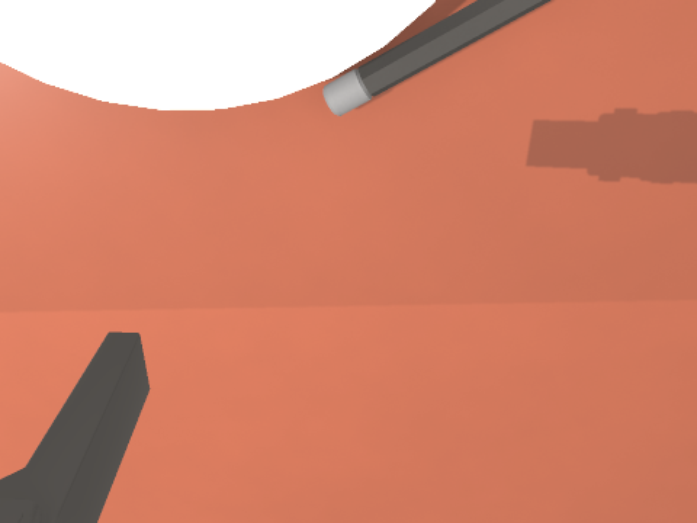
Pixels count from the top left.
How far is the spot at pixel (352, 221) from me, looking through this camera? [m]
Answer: The estimated depth of the spot at pixel (352, 221) from the camera is 0.243m.
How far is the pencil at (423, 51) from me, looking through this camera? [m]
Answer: From the viewpoint of this photo, the pencil at (423, 51) is 0.199m away.
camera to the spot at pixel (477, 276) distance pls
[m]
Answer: Looking through the camera, the spot at pixel (477, 276) is about 0.254m away.
